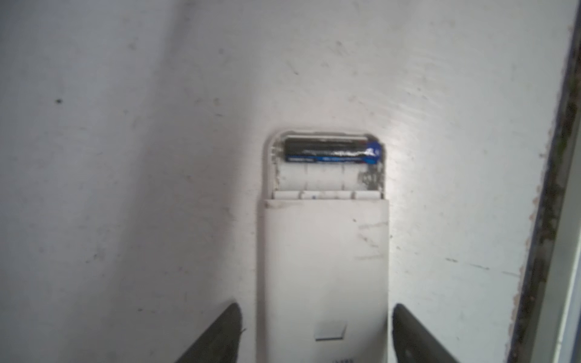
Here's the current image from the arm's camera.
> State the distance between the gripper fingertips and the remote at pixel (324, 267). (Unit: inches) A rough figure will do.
1
